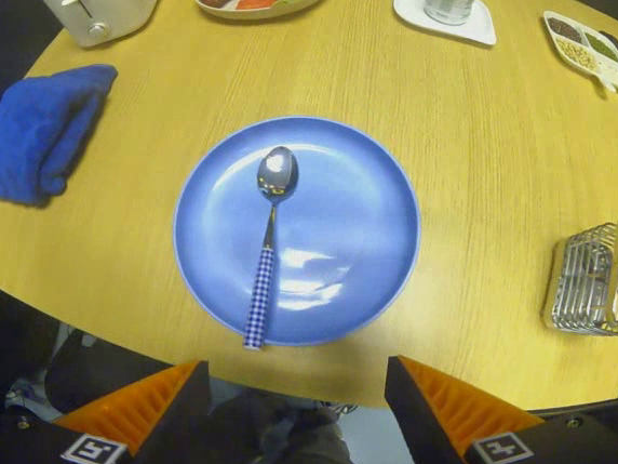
distance the folded blue towel near [40, 133] and the spoon near [269, 238] Answer: 10.9 inches
The blue plate — how wide is it in reality? Answer: 8.1 inches
I'd like the distance from the camera to the folded blue towel. Answer: 11.2 inches
